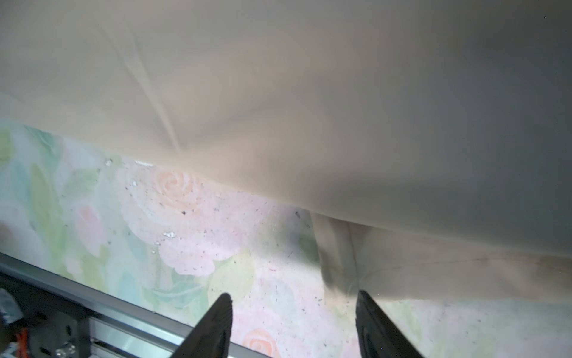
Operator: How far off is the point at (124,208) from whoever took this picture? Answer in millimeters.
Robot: 162 millimeters
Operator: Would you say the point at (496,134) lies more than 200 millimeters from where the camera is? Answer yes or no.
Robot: no
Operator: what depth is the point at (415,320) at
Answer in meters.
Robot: 0.124 meters
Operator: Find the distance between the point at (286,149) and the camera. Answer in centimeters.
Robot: 12.5 centimeters
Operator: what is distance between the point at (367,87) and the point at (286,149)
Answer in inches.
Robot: 2.2 inches
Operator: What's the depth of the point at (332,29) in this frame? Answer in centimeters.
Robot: 10.8 centimeters
